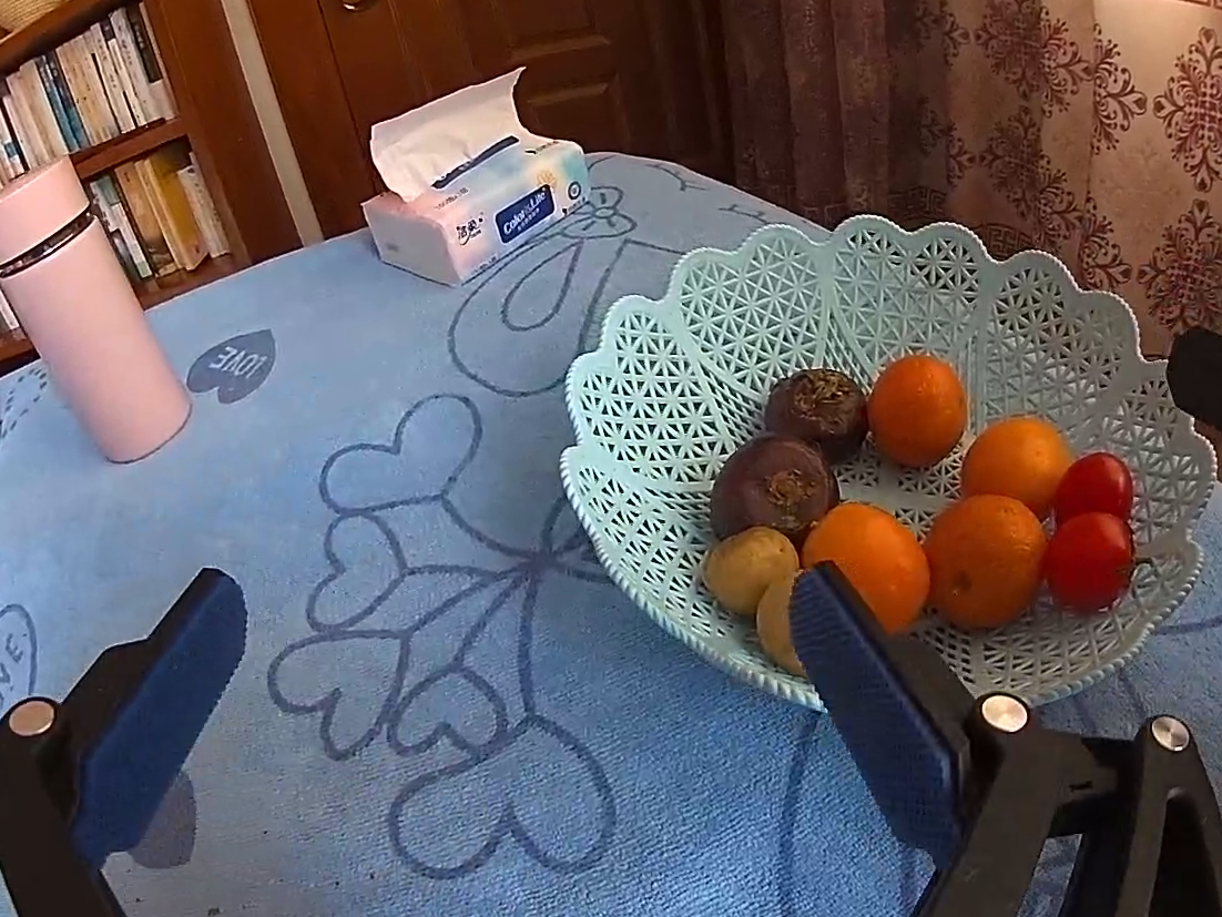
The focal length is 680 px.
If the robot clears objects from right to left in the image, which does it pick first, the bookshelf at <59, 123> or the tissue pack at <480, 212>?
the tissue pack

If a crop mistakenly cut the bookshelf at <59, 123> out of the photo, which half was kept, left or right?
right

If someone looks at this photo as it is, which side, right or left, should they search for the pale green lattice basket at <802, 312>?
right

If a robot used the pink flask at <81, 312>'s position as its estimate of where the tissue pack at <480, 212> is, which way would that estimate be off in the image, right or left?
left

